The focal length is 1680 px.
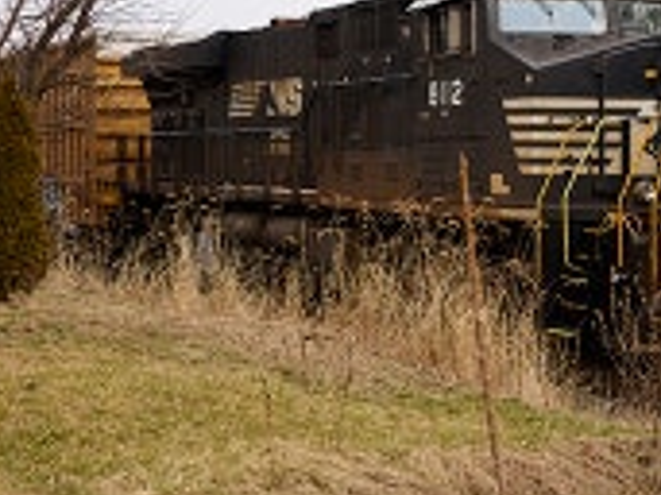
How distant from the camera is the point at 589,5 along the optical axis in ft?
52.1

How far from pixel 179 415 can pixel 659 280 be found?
461 centimetres

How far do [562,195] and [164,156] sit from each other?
38.6 feet

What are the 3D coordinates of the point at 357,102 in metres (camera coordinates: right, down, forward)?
(0.30, -1.60, 18.81)

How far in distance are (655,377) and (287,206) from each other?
383 inches

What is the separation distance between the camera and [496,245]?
52.0 ft

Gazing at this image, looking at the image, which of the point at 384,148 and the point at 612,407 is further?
the point at 384,148

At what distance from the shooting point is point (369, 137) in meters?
18.4

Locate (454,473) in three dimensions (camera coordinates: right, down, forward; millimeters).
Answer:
(584, 1053, 7990)

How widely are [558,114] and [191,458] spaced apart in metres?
7.72

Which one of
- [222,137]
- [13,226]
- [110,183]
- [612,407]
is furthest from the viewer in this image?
[110,183]

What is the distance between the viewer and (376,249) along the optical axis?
55.9 ft

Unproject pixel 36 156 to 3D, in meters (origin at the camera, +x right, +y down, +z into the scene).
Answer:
(-2.60, -0.84, 15.95)

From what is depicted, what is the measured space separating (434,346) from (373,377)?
1339 millimetres

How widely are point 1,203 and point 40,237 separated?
479mm

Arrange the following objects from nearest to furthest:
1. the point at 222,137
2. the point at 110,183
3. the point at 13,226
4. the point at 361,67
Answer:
the point at 13,226 → the point at 361,67 → the point at 222,137 → the point at 110,183

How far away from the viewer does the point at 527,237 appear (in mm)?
15157

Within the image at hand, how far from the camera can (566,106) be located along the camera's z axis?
1511 centimetres

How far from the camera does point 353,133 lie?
18.9 meters

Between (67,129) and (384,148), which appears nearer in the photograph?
(384,148)

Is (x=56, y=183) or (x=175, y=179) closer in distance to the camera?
(x=175, y=179)

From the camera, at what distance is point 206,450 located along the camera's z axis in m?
8.41

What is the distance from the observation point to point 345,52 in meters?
19.3
